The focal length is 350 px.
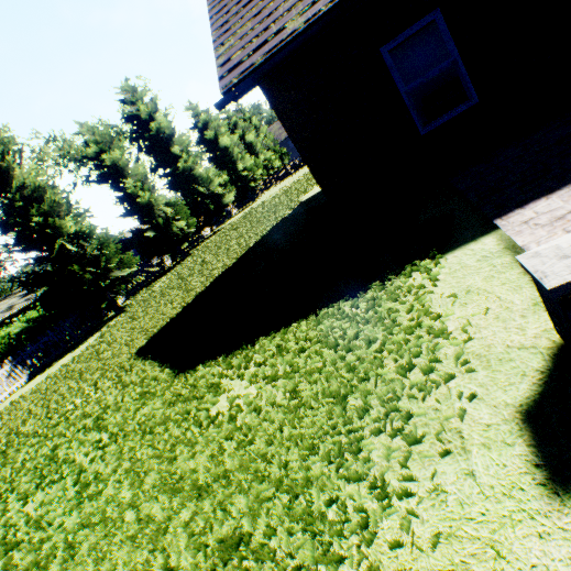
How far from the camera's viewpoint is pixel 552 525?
1.60 m

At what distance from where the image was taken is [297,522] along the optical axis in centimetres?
237

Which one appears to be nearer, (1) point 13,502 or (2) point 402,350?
(2) point 402,350

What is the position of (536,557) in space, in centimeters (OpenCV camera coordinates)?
(112, 120, 156)

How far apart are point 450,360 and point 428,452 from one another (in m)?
0.82

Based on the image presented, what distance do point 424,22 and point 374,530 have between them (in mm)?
6654

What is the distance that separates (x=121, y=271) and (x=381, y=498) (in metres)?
19.0

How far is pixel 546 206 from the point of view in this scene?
10.7 feet

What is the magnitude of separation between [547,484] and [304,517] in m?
1.41

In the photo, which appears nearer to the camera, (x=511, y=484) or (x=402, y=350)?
(x=511, y=484)

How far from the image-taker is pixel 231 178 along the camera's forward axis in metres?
38.7

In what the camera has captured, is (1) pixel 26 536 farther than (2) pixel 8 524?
No

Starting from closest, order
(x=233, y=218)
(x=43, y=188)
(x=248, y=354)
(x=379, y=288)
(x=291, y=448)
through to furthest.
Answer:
(x=291, y=448) < (x=379, y=288) < (x=248, y=354) < (x=43, y=188) < (x=233, y=218)

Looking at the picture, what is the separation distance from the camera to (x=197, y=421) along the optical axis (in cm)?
421

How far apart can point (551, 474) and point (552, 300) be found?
89 cm

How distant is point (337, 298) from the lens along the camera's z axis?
15.4 feet

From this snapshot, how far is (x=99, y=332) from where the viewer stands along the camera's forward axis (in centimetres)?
1691

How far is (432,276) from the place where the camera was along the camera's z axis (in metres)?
3.63

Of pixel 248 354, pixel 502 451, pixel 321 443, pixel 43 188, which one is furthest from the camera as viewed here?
pixel 43 188

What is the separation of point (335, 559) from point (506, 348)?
1.73 m

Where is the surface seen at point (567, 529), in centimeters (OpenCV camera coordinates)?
(127, 109, 156)

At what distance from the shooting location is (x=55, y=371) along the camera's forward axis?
44.1 ft

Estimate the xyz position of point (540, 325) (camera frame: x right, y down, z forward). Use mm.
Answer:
(1819, 281, 2396)
